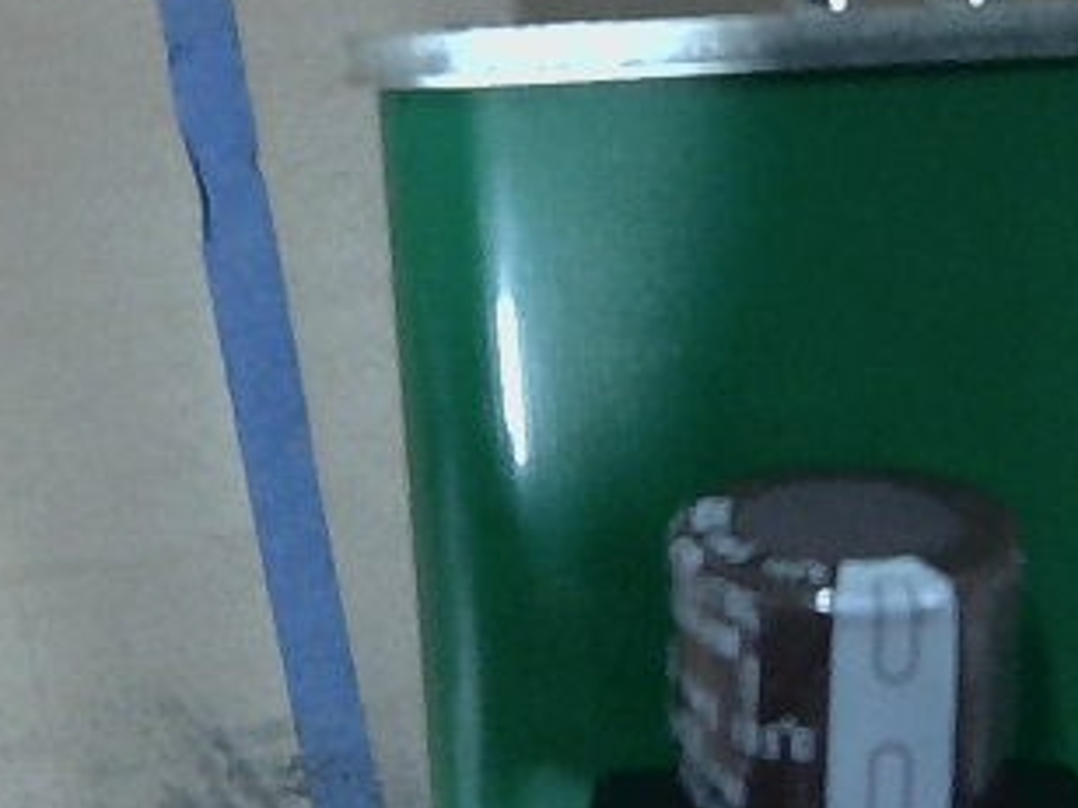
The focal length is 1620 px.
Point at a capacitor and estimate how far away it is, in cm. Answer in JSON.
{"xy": [841, 599], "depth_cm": 13.5}
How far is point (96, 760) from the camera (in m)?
0.24
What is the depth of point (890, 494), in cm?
15.1
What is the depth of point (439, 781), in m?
0.17
